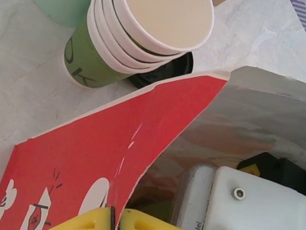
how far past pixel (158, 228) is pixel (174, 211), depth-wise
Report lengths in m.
about 0.076 meters
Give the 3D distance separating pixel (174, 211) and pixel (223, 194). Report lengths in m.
about 0.025 meters
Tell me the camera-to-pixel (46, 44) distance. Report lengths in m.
about 0.341 meters
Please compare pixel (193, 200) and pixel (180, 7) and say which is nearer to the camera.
pixel (193, 200)
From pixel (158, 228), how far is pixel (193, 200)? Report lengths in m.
about 0.069 meters
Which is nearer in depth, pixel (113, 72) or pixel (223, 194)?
pixel (223, 194)
